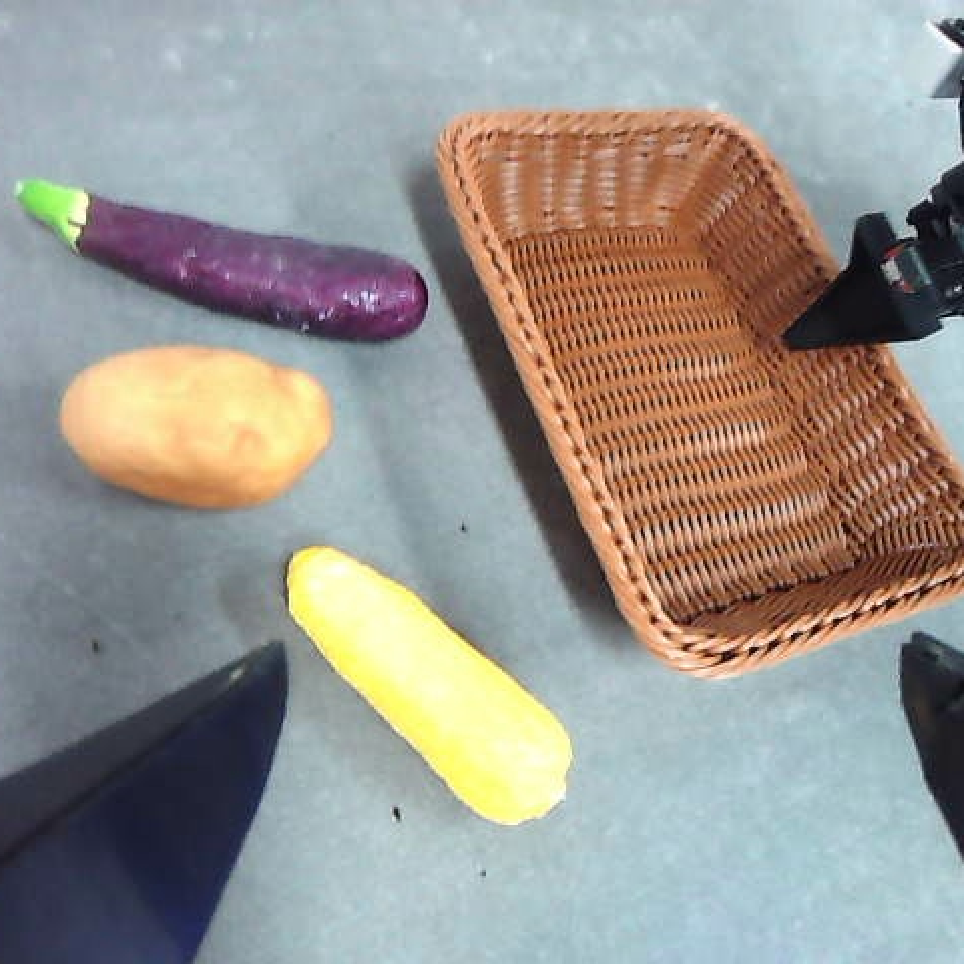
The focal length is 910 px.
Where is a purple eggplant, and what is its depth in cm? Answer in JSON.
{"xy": [260, 270], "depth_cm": 39.6}
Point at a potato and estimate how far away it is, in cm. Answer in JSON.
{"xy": [197, 420], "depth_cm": 32.6}
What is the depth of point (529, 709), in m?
0.333
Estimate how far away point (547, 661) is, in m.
0.387
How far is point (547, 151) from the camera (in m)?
0.468
